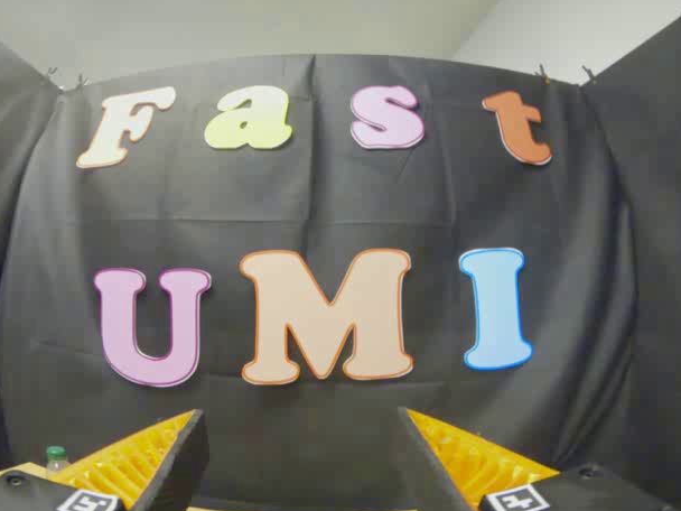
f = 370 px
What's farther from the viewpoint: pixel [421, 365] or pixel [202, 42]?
I'd go with pixel [202, 42].
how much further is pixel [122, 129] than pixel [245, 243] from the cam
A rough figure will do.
0.12 m, approximately.
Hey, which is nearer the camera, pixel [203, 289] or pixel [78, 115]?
Pixel [203, 289].
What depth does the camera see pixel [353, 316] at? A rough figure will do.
Maybe 0.72 m.
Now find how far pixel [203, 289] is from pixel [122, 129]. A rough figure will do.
About 0.65 m, straight-line.
